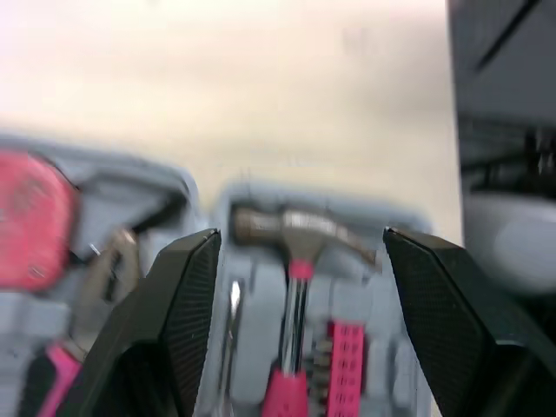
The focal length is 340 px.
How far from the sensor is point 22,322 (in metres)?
0.16

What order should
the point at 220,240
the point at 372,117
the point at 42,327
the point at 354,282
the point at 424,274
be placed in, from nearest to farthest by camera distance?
1. the point at 424,274
2. the point at 220,240
3. the point at 42,327
4. the point at 354,282
5. the point at 372,117

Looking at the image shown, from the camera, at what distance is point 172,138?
20.0 cm

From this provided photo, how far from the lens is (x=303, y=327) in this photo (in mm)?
178

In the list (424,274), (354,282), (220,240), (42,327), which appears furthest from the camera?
(354,282)

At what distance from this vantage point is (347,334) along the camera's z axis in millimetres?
179

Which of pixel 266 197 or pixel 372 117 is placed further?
pixel 372 117

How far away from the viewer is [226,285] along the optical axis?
17.7 centimetres

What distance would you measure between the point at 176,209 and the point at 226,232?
29 millimetres

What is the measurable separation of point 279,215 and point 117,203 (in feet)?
0.28

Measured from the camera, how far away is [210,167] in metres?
0.20

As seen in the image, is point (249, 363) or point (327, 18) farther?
point (327, 18)

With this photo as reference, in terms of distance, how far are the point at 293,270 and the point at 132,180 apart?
0.318 feet

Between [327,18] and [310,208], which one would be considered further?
[327,18]

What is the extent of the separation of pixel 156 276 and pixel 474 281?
6.4 cm

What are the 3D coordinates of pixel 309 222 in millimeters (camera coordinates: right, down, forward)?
(18, 7, 187)

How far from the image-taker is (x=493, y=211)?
336 mm

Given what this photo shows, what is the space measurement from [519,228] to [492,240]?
0.03 metres

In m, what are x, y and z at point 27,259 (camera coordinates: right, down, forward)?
(-0.115, 0.023, 0.156)

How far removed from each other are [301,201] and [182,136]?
80mm

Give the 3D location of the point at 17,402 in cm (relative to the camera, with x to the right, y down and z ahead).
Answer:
(-11.2, 8.4, 14.7)

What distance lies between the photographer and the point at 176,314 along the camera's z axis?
2.51 inches

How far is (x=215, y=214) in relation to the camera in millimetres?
178
